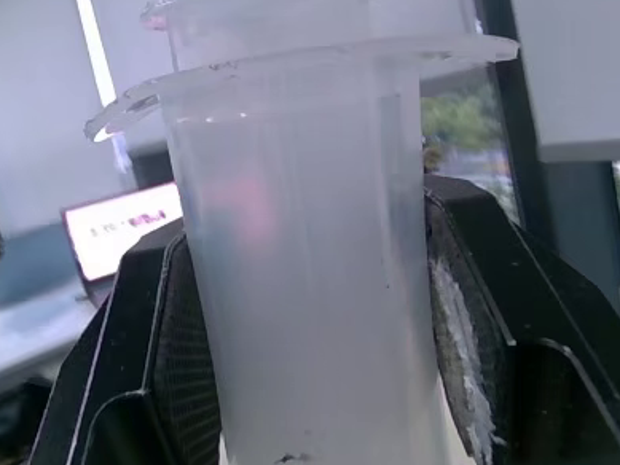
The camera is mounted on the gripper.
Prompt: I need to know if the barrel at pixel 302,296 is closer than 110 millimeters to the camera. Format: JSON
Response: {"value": true}

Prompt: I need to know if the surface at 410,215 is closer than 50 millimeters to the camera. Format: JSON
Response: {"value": false}

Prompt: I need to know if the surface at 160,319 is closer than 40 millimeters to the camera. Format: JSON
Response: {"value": false}

